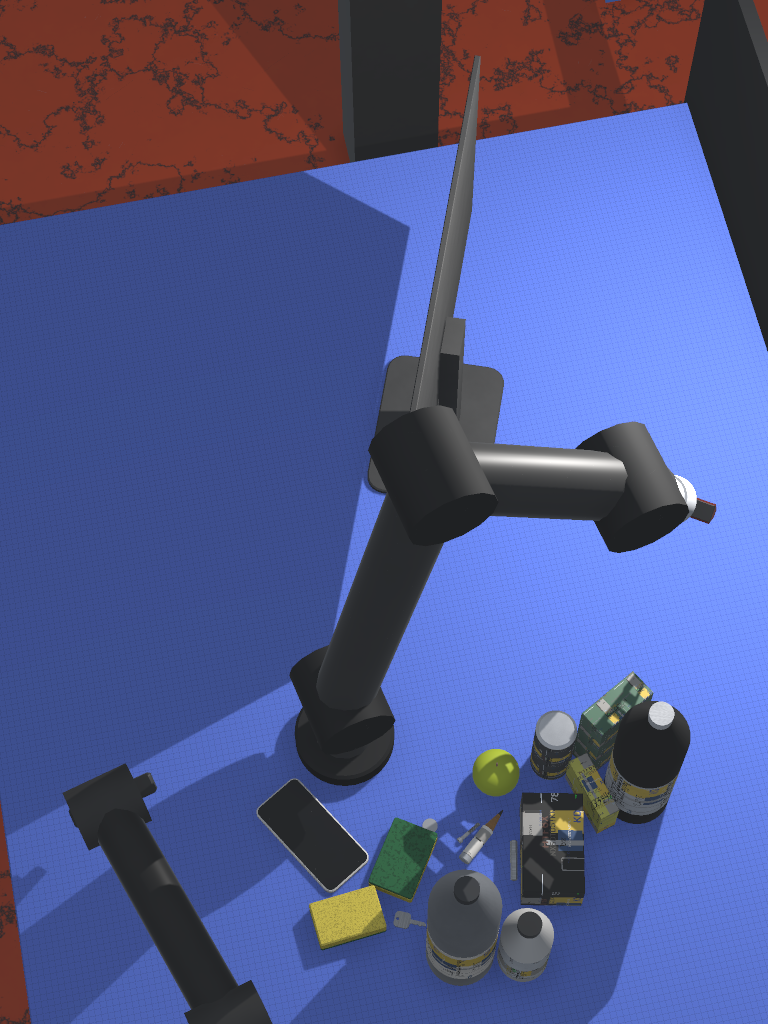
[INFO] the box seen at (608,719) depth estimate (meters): 2.70
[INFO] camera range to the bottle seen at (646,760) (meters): 2.60
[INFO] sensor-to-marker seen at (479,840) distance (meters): 2.79
